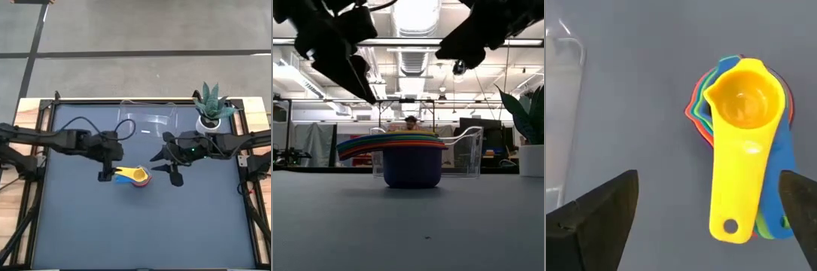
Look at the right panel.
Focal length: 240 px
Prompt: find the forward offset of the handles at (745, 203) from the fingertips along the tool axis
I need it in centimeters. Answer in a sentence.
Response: The approach-axis offset between the TCP and the handles at (745, 203) is 5.1 cm.

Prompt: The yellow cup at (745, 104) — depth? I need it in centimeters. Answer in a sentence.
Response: In camera coordinates, the yellow cup at (745, 104) has a depth of 20.1 cm.

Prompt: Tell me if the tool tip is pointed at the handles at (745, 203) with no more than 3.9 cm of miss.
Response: no

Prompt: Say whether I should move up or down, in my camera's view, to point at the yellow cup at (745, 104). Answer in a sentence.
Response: In the wrist camera frame, the gripper points at the yellow cup at (745, 104) by going up.

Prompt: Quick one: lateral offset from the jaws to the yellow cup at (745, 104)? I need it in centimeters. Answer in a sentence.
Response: Compared with the fingertips, the yellow cup at (745, 104) sits off to the side by 3.7 cm to the right.

